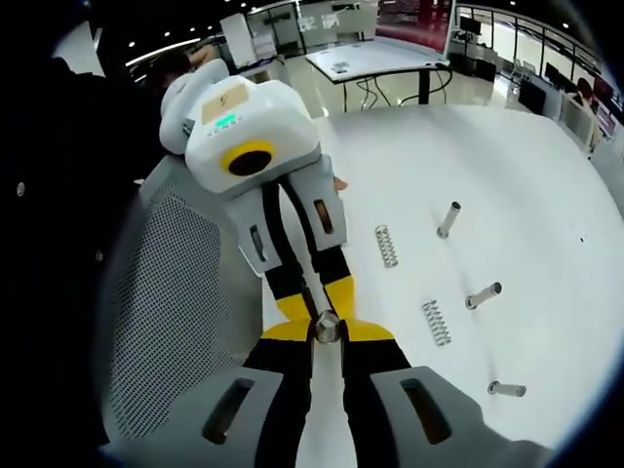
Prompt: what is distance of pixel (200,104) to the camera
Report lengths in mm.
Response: Pixel (200,104) sits about 76 millimeters away.

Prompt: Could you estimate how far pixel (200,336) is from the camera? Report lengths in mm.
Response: Pixel (200,336) sits about 178 millimeters away.

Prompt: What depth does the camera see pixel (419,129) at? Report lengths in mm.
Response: It's 368 millimeters away.

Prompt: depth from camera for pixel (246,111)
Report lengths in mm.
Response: The depth is 70 millimeters.

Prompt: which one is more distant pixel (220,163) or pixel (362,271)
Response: Probably pixel (362,271).

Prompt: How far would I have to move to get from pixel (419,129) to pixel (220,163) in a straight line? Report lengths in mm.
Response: About 427 millimeters.

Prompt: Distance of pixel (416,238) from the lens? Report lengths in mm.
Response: Roughly 238 millimeters.

